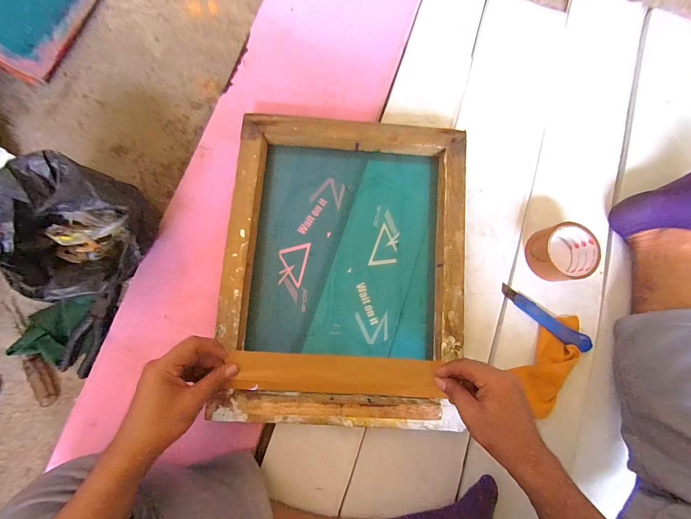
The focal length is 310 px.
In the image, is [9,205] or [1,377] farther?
[1,377]

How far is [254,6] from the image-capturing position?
0.565 m

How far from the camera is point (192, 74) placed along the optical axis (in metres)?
0.536

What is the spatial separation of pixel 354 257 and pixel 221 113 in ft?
1.107

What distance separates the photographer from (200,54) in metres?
0.542

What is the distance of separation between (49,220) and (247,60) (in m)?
0.396

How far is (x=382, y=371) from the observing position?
481mm

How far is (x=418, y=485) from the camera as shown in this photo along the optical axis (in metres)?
0.453

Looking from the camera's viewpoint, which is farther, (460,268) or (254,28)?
(254,28)

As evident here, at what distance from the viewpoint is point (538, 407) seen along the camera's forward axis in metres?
0.475

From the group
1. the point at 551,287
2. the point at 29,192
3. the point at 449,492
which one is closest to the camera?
the point at 29,192

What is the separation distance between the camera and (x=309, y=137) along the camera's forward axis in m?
0.498

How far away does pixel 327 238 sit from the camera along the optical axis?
0.508 m

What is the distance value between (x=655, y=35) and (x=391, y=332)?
740mm

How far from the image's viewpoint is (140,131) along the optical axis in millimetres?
524

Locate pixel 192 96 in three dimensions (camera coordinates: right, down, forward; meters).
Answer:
(-0.266, -0.283, 0.535)

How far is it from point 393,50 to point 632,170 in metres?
0.468

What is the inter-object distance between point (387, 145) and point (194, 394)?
0.448 metres

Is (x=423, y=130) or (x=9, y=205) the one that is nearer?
(x=9, y=205)

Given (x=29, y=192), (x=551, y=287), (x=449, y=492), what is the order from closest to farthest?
(x=29, y=192) < (x=449, y=492) < (x=551, y=287)

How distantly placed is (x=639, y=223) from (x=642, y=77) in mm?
302

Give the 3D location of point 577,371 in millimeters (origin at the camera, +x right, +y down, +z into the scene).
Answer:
(376, 181, 498)

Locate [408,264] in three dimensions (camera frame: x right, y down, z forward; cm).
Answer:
(10.5, 0.9, 51.0)
